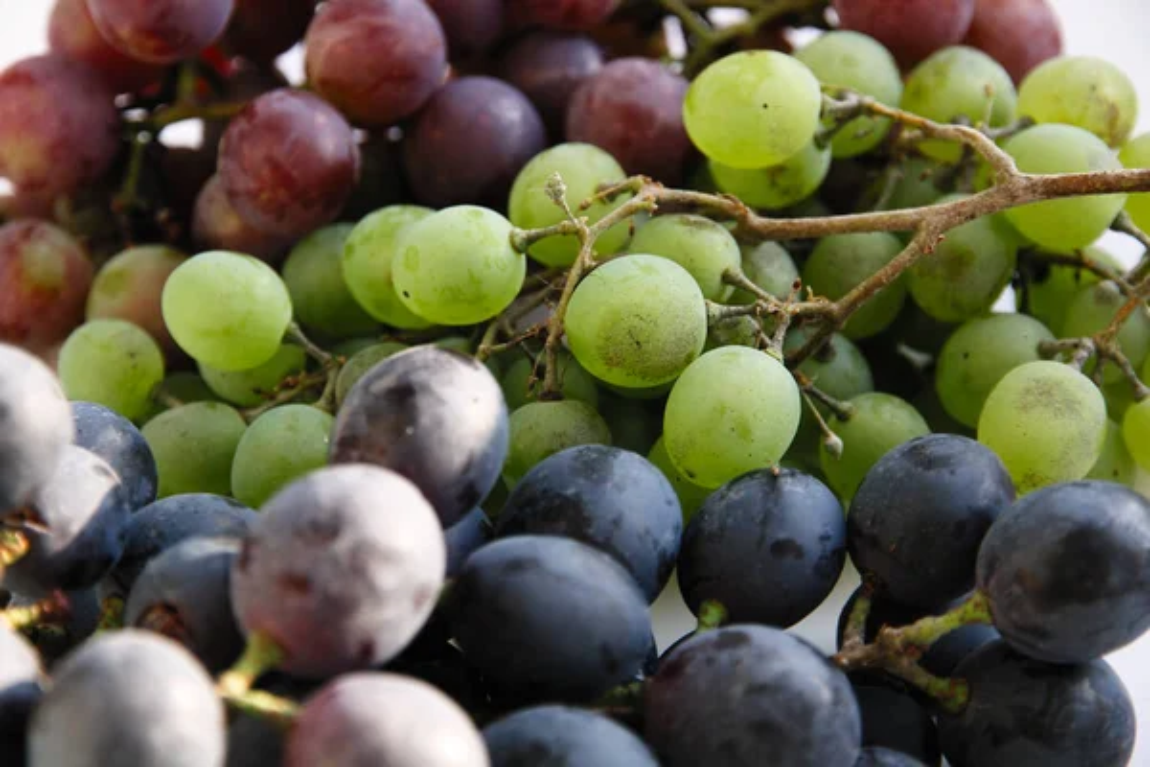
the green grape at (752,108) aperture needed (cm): 1.6
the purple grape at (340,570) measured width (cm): 1.9
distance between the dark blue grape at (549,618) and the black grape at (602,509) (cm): 2.1
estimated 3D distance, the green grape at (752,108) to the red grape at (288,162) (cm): 7.0
